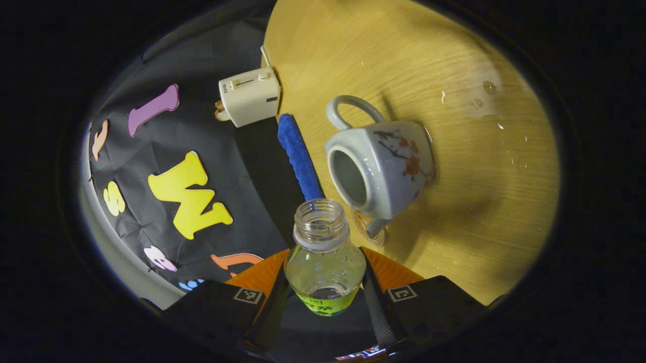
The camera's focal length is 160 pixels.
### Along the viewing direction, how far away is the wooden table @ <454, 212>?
around 0.102 m

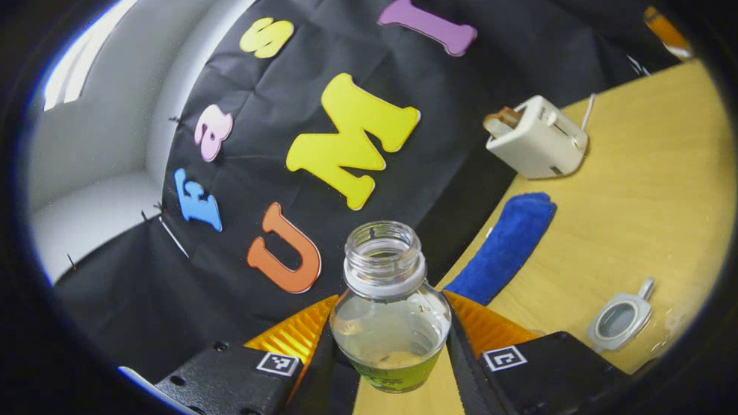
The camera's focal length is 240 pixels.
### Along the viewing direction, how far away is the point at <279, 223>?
around 0.711 m

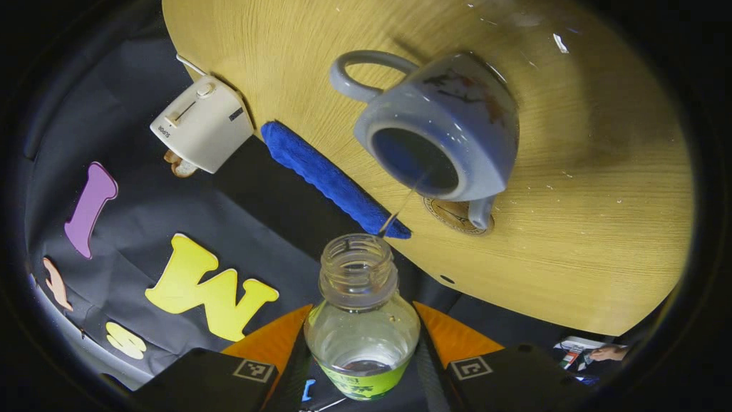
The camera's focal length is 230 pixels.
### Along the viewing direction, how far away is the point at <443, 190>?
around 0.100 m

